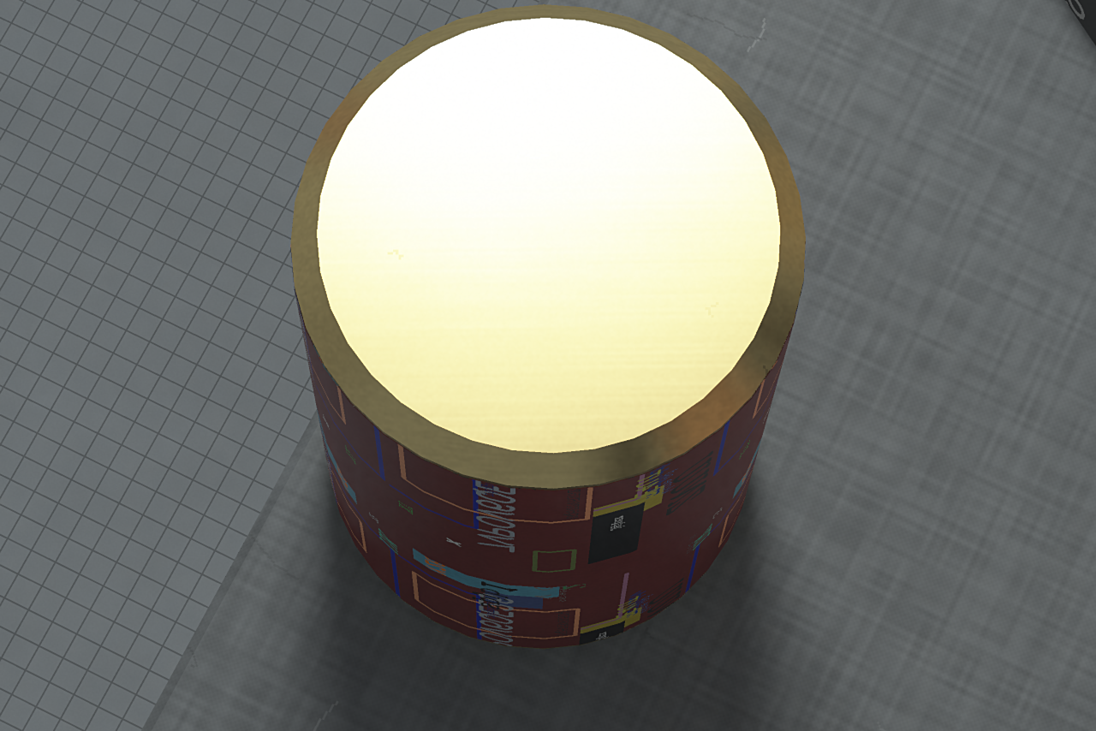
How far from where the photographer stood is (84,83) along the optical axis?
1355mm

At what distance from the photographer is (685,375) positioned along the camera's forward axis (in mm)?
439

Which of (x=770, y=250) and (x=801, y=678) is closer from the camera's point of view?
(x=770, y=250)

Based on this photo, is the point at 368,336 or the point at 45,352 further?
the point at 45,352

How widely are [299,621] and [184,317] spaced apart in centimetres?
79.4

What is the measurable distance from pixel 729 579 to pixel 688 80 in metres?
0.12

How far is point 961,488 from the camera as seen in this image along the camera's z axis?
1.800 feet

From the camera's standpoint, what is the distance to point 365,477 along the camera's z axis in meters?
0.48

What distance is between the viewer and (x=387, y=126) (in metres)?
0.45

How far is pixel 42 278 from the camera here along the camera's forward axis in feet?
4.35

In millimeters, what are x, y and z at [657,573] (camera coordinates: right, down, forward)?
(18, 33, 504)

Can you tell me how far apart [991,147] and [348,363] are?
0.17 m

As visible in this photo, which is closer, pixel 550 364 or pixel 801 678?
pixel 550 364

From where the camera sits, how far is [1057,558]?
54.5 cm

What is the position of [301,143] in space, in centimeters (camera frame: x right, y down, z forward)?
(-10.6, -9.6, 134.8)

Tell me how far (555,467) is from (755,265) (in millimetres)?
41

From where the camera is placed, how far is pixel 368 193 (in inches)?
17.57
